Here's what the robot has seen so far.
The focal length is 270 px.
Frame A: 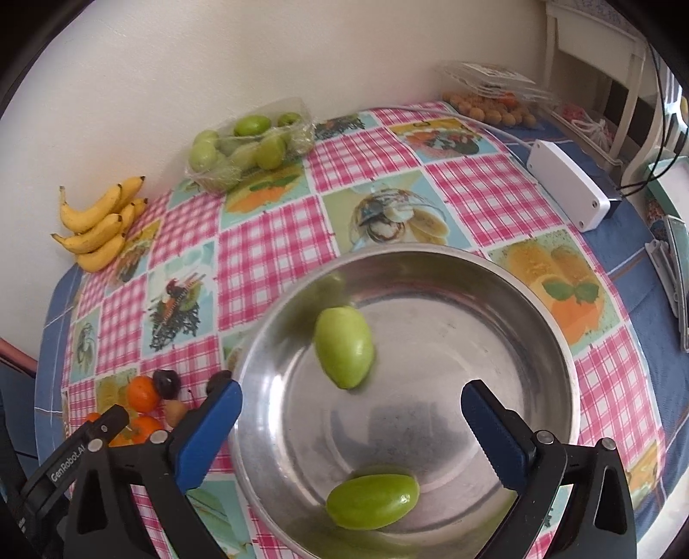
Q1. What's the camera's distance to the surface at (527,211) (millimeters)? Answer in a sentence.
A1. The camera is separated from the surface at (527,211) by 222 mm.

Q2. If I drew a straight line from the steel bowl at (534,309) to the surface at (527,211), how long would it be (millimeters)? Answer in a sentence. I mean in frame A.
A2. The steel bowl at (534,309) and the surface at (527,211) are 139 mm apart.

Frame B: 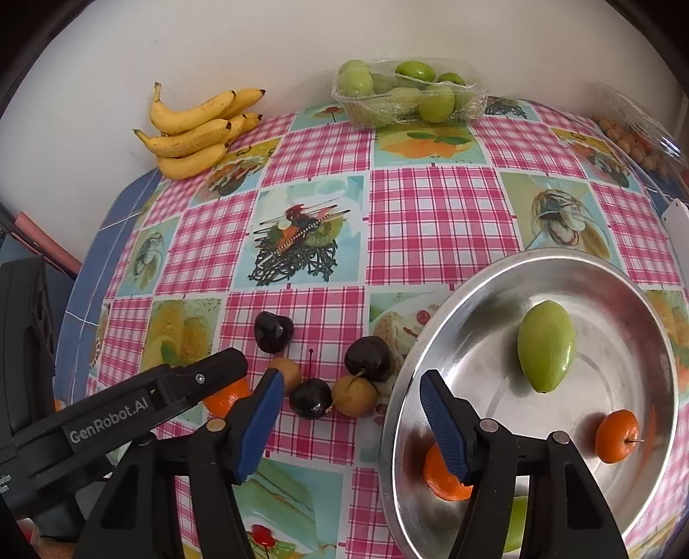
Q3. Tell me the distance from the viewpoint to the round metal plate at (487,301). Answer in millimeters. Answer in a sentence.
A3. The estimated depth of the round metal plate at (487,301) from the camera is 145 mm.

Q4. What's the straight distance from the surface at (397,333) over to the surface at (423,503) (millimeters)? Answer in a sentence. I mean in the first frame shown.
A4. A string stretched from the surface at (397,333) to the surface at (423,503) would measure 127 mm.

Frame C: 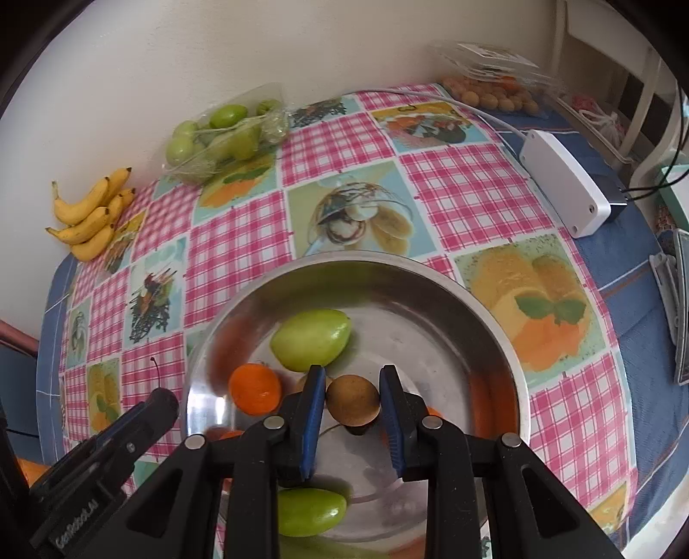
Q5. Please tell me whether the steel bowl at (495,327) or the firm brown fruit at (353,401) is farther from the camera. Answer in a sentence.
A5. Comparing the firm brown fruit at (353,401) and the steel bowl at (495,327), the more distant object is the steel bowl.

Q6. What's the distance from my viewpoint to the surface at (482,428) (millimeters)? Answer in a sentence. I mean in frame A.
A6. The surface at (482,428) has a depth from the camera of 84 mm.

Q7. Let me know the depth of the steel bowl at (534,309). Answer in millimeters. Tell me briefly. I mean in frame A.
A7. The depth of the steel bowl at (534,309) is 150 mm.

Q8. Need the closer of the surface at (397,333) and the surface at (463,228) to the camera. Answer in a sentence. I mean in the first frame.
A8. The surface at (397,333) and the surface at (463,228) differ in depth, and the closer of them is the surface at (397,333).

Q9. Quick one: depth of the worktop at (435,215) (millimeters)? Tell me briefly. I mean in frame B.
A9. The worktop at (435,215) is at a depth of 202 mm.

